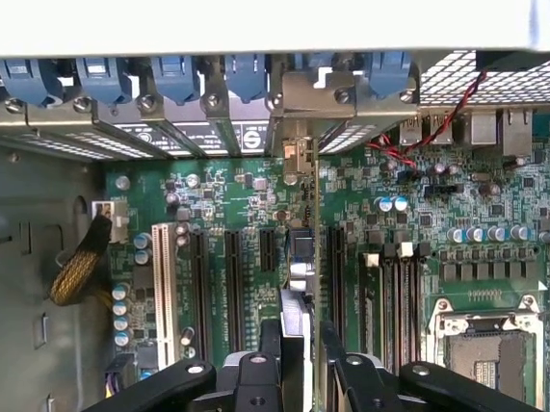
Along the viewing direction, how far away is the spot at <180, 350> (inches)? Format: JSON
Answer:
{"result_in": 8.9}
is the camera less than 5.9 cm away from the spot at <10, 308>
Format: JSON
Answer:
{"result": false}
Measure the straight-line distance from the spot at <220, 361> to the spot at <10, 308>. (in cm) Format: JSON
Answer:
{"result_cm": 12.2}
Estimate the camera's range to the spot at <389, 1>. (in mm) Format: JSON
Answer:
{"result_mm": 78}
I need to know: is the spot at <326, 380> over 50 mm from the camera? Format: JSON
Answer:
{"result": true}
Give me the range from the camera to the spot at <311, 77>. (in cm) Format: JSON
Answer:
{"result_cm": 11.9}
